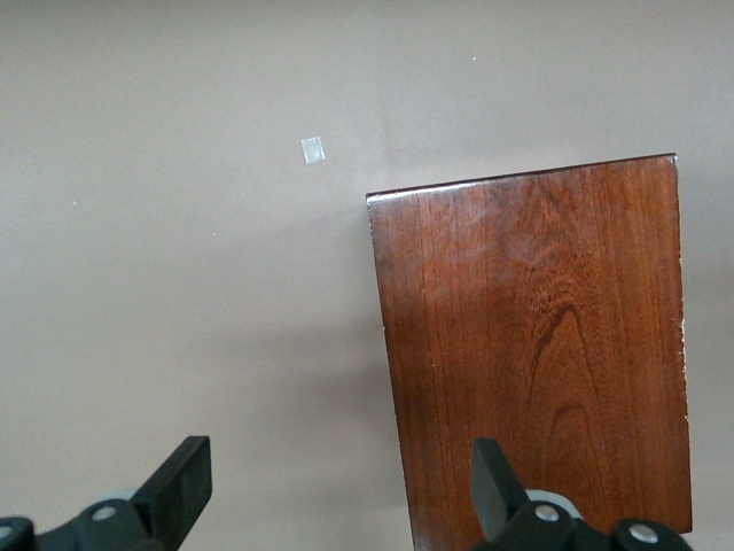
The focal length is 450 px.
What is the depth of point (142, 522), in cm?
11.3
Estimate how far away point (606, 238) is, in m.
0.37
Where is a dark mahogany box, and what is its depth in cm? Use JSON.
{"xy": [539, 346], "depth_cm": 37.8}
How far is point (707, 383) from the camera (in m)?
0.61
